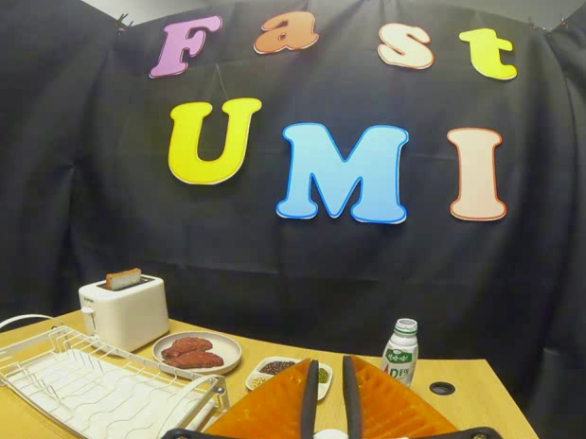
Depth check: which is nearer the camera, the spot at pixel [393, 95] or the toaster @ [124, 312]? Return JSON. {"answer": "toaster @ [124, 312]"}
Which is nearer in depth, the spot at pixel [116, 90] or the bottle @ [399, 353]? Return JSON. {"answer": "bottle @ [399, 353]"}
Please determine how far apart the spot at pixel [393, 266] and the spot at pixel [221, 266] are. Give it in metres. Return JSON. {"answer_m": 0.472}
